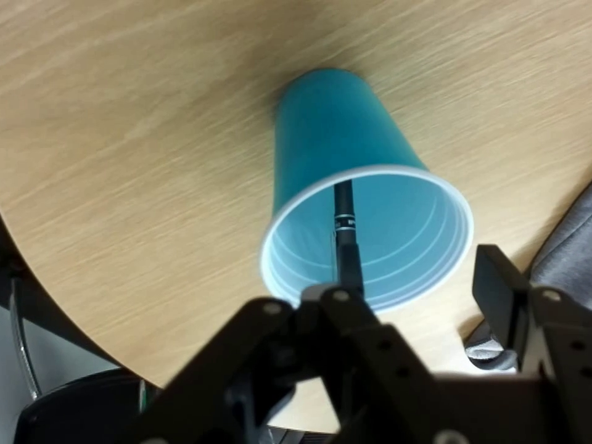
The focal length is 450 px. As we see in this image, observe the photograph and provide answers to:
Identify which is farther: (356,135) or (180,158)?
(180,158)

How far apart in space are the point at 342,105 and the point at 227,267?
0.193 meters

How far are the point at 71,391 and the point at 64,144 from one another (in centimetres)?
95.8

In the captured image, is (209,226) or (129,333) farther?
(129,333)

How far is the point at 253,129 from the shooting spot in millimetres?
284

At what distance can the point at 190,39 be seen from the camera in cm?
24.2

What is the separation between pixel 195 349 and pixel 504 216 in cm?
31.1

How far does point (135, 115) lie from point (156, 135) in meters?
0.017

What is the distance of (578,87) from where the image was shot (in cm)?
28.8

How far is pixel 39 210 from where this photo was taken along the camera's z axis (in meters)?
0.307

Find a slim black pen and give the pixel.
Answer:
[343, 206]

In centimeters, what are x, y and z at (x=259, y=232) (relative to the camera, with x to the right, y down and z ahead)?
(-2.7, 0.8, 34.7)

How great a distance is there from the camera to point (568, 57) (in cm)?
27.1

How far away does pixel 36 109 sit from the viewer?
259 mm

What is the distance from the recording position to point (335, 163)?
0.578ft

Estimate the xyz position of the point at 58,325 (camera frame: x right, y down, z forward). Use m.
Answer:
(-0.698, 0.307, 1.407)

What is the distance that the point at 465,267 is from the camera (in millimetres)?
412

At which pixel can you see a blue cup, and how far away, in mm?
[331, 124], 206 mm

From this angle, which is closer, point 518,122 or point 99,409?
point 518,122
